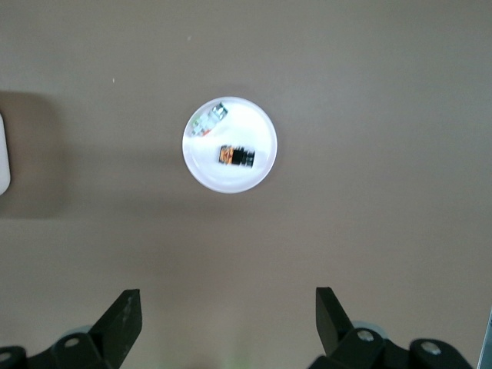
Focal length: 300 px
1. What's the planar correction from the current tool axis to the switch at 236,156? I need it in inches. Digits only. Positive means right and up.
-0.3, 2.7
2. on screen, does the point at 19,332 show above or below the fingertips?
Below
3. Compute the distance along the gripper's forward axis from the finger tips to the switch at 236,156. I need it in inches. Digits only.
17.2
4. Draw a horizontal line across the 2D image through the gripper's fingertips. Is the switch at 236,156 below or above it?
Above
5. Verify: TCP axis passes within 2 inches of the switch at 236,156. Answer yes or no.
No
